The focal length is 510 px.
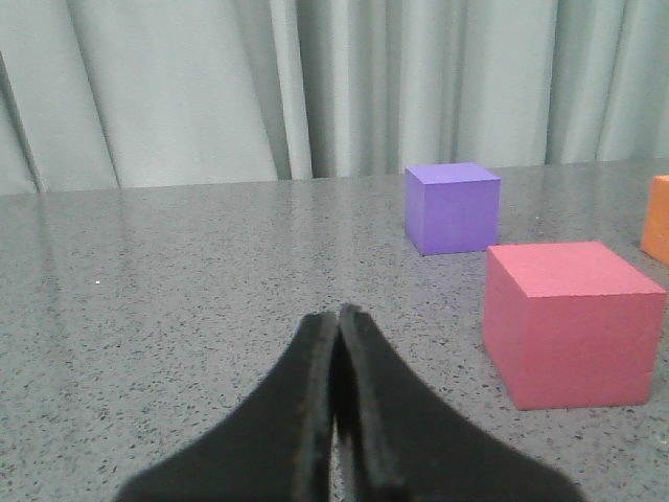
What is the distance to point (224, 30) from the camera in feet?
1.943

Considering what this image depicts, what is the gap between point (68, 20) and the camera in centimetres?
57.5

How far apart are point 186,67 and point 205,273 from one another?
0.315m

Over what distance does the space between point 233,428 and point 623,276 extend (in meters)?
0.219

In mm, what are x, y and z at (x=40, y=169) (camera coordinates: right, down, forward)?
(-358, -70, 628)

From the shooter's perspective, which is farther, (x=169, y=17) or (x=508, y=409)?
(x=169, y=17)

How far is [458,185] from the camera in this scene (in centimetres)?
39.4

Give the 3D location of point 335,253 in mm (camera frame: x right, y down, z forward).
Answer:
(0, 21, 424)

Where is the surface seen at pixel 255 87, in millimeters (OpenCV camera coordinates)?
(-98, -172, 629)

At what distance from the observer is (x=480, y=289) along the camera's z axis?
0.354m

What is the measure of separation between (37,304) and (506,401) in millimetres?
311

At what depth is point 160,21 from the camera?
58.6cm

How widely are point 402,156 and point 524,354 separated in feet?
1.546

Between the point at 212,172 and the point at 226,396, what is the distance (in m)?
0.437

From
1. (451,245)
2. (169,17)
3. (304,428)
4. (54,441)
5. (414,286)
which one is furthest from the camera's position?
(169,17)

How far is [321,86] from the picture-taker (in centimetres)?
64.6

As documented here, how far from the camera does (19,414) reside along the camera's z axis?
250 mm

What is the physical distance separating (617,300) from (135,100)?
565 millimetres

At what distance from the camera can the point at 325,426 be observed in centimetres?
8.2

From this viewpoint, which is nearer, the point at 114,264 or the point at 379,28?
the point at 114,264

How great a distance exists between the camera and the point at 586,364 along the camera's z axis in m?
0.231

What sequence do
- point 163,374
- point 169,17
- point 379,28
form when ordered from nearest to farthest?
1. point 163,374
2. point 169,17
3. point 379,28

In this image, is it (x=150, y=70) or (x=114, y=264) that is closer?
(x=114, y=264)
